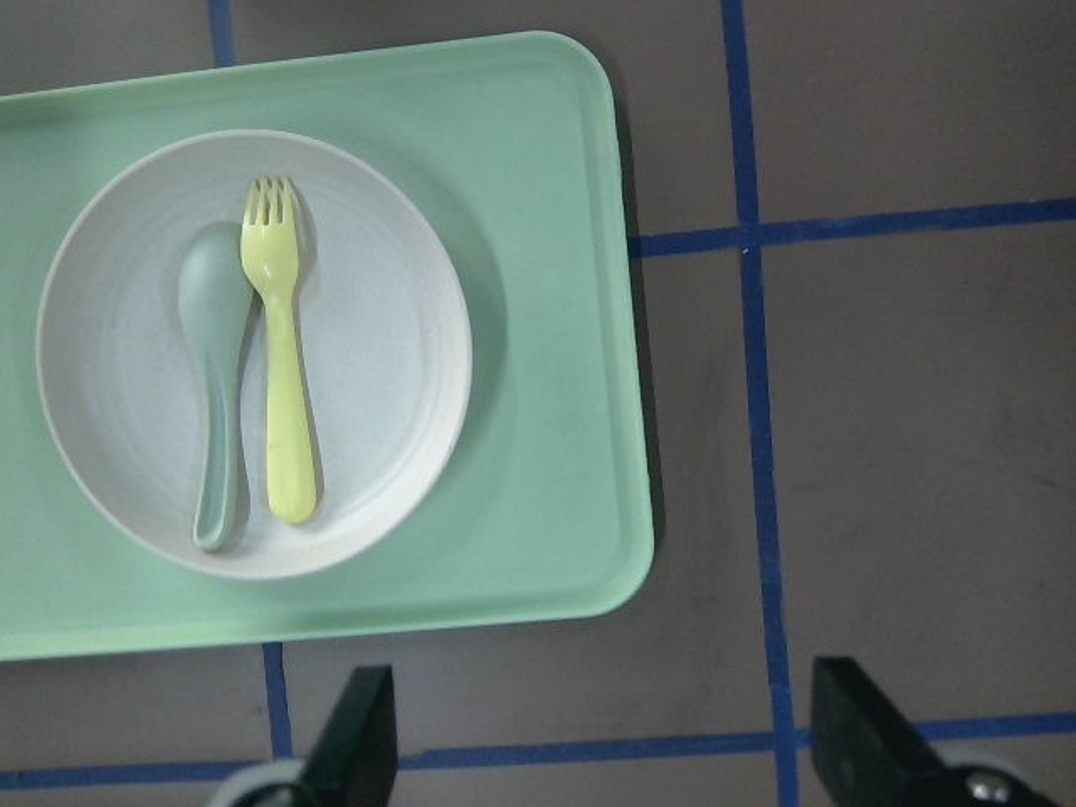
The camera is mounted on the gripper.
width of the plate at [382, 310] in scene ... 19.7 centimetres.
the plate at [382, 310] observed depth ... 36.7 centimetres.
